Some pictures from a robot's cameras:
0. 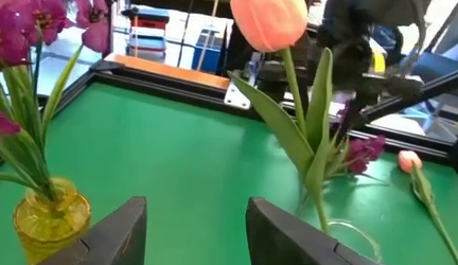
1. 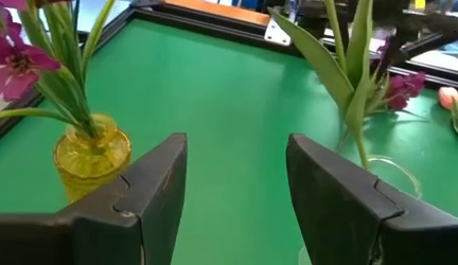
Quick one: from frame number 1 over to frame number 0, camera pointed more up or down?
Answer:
Up
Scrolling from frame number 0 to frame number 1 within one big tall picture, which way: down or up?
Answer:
Down
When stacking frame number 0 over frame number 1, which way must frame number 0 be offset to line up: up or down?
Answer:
Up
